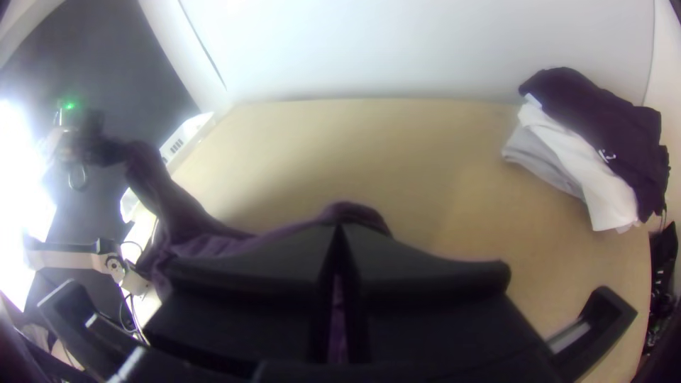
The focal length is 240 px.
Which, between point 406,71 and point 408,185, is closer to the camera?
point 408,185

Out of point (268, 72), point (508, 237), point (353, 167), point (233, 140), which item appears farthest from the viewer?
point (268, 72)

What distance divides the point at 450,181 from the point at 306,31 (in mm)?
681

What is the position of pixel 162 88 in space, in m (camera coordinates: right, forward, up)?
(-1.283, 1.346, 0.533)

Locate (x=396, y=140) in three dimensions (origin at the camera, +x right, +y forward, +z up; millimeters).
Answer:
(105, 453, 41)

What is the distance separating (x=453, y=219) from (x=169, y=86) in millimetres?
1882

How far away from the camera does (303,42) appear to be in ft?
2.577

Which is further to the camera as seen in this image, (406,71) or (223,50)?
(223,50)

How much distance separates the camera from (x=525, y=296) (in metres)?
0.193

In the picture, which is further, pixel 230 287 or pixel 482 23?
pixel 482 23

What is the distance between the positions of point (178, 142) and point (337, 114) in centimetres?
92.4

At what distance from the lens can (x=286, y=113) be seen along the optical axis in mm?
680

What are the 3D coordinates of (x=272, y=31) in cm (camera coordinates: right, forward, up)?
(-26.2, 80.1, 49.5)

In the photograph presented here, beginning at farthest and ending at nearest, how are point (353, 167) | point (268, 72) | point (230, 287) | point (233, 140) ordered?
point (268, 72)
point (233, 140)
point (353, 167)
point (230, 287)

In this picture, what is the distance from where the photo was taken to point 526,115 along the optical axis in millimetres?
308

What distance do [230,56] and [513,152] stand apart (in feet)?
3.856

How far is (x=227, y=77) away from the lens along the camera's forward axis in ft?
3.810

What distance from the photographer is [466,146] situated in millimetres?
385

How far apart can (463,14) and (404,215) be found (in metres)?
0.523

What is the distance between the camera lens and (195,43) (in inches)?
41.88

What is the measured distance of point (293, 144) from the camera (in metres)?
0.555

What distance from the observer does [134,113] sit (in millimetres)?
1217

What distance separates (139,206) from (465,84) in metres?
1.113
